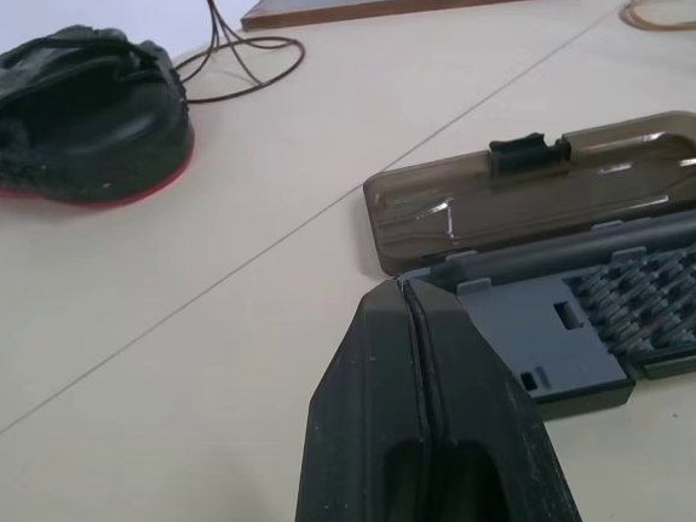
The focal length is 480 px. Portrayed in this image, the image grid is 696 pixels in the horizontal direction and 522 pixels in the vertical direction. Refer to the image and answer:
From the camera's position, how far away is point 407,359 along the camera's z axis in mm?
68

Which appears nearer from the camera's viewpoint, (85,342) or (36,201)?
(85,342)

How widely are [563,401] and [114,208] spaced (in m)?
0.321

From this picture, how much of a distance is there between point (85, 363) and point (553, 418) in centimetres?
21.5

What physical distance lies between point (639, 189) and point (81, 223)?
35.9cm

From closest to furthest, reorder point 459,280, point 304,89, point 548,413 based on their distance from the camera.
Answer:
point 548,413
point 459,280
point 304,89

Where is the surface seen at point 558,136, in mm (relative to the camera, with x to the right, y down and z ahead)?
(138, -82, 307)

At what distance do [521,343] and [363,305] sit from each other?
0.122 meters

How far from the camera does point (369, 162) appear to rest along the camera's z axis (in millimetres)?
328

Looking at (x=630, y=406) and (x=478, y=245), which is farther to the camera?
(x=478, y=245)

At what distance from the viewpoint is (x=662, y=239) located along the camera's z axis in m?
0.202

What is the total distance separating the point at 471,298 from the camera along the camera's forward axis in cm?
20.5

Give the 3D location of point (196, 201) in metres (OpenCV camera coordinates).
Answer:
(-0.106, -0.042, 0.336)

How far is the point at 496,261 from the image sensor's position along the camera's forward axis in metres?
0.210

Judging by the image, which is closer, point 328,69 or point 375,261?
point 375,261

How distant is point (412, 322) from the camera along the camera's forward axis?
75 millimetres

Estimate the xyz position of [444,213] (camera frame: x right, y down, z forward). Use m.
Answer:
(0.053, -0.026, 0.262)

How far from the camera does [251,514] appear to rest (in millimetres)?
166

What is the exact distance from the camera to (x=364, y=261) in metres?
0.255

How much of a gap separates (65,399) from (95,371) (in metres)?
0.017

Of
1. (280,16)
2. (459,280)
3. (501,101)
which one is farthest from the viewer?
(280,16)

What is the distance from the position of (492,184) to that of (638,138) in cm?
9.4

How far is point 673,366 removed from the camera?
0.170 m
